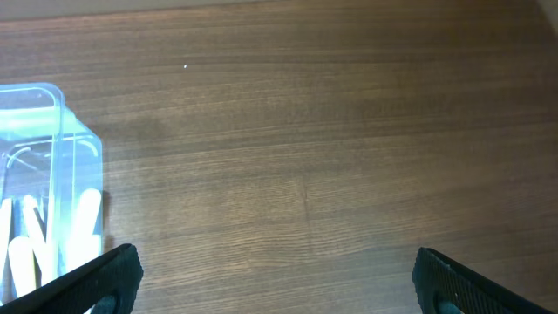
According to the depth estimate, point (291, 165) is 36.1 centimetres from the camera.
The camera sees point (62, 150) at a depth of 25.2 centimetres.
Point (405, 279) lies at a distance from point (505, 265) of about 13.0 centimetres.
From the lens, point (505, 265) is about 34.3 centimetres away.
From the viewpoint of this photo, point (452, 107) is 41.2 centimetres away.
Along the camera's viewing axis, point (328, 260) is 32.8 centimetres out.
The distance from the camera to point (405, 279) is 32.8 centimetres.
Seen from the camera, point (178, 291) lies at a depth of 30.4 centimetres.
